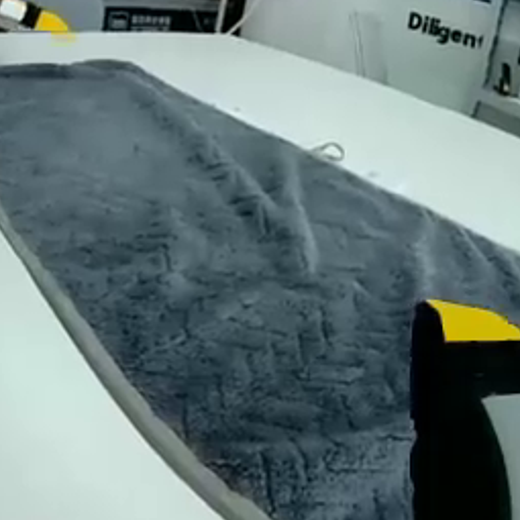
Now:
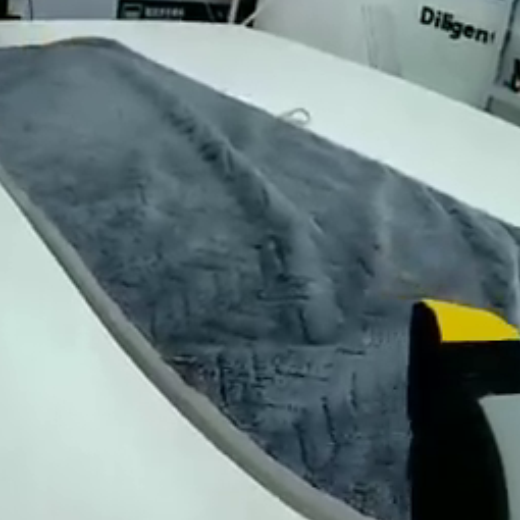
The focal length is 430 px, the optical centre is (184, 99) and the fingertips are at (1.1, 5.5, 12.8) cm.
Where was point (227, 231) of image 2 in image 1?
[261, 297]
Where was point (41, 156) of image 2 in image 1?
[53, 208]
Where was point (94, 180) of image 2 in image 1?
[113, 239]
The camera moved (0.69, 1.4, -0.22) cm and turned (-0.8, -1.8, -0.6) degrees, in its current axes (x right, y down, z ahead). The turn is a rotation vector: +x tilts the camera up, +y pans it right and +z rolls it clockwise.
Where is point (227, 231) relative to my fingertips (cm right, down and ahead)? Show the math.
Same point in image 1: (261, 297)
Lens distortion: too large to triangulate
Estimated depth ≈ 26.8 cm
Right of the camera ≈ 2.8 cm
Down from the camera ≈ 8.5 cm
Offset = (right, down, depth) − fingertips = (2.8, 8.5, 26.8) − (1.1, 5.5, 12.8) = (1.7, 3.0, 14.0) cm
Between the fingers? no
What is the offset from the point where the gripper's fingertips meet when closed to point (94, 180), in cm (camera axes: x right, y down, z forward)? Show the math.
Same point in image 1: (113, 239)
Lens distortion: too large to triangulate
Estimated depth ≈ 30.3 cm
Right of the camera ≈ -6.5 cm
Down from the camera ≈ 5.9 cm
Offset = (right, down, depth) − fingertips = (-6.5, 5.9, 30.3) − (1.1, 5.5, 12.8) = (-7.6, 0.4, 17.5) cm
Between the fingers? no
